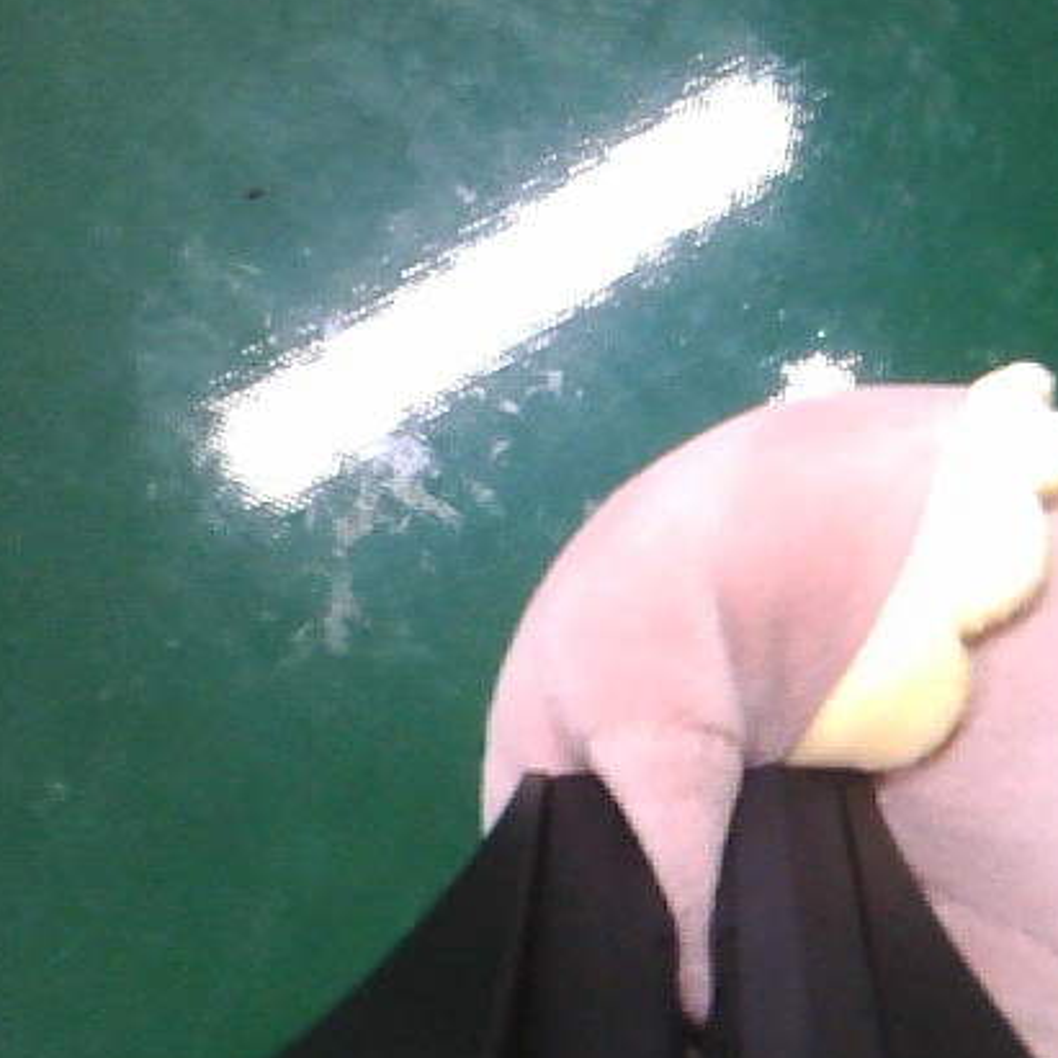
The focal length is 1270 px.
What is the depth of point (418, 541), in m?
0.182
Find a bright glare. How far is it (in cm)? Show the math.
Position in the image: (287, 431)
Edges: (227, 471), (795, 102)
Apparent size = √((795 − 227)² + (471 − 102)²) = 677 px
Physical size ≈ 10.3 cm
Distance from the camera = focal length × physical size ÷ apparent size = 1270 × 10.3 ÷ 677 = 19.3 cm
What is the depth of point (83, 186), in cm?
19.8
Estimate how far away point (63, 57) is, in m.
0.204
